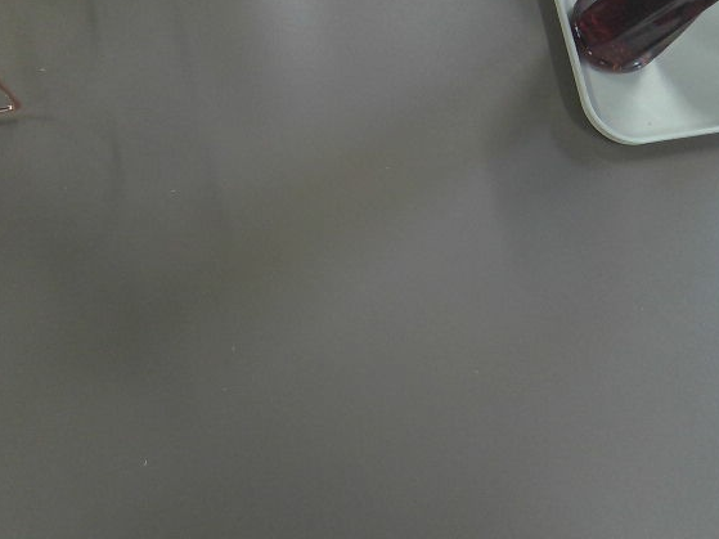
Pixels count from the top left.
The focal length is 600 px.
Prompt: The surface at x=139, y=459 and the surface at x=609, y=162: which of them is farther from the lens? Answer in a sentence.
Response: Checking the surface at x=139, y=459 against the surface at x=609, y=162, the farther from the camera turns out to be the surface at x=609, y=162.

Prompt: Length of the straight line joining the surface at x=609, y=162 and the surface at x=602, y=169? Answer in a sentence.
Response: Taking depth into account, the surface at x=609, y=162 and the surface at x=602, y=169 are 7mm apart.

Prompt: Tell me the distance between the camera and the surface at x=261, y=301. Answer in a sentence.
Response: The surface at x=261, y=301 has a depth from the camera of 351mm.

